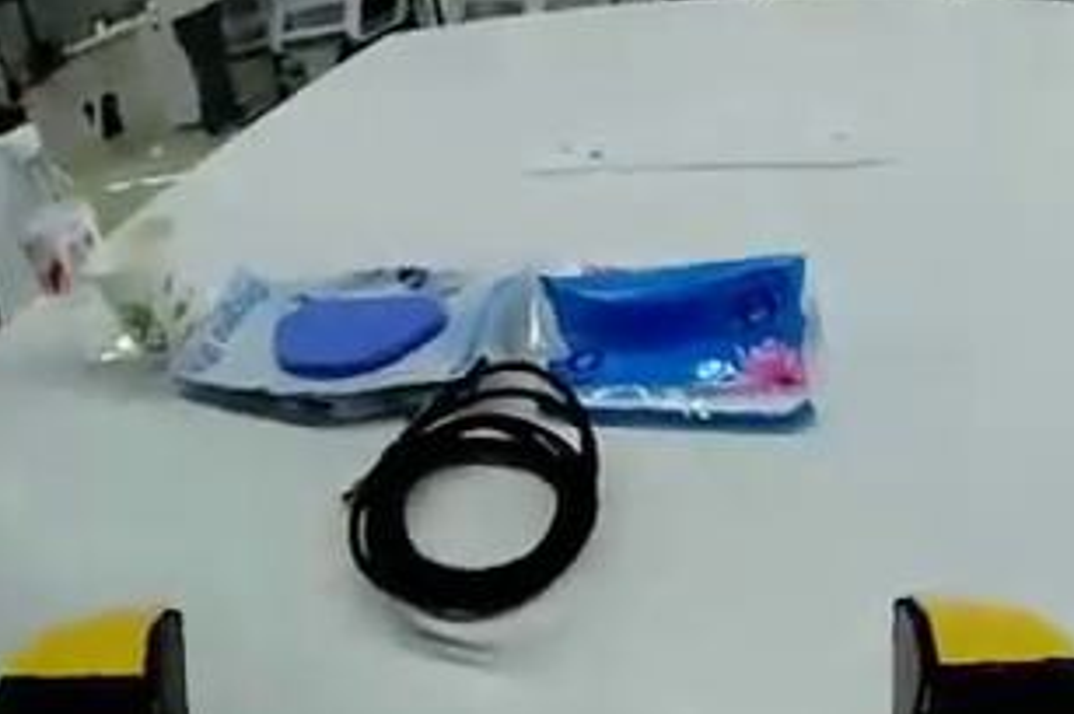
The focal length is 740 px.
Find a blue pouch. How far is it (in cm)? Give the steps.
Location: (680, 337)
Edge pixels: (554, 341), (813, 341)
Size in the image = 813 - 554 = 259 px
Actual size ~ 12.7 cm
Depth = focal length * actual size / size in the image = 740 * 12.7 / 259 = 36.3 cm
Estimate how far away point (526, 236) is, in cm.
50.2
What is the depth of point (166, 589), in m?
0.291
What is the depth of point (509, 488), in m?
0.314
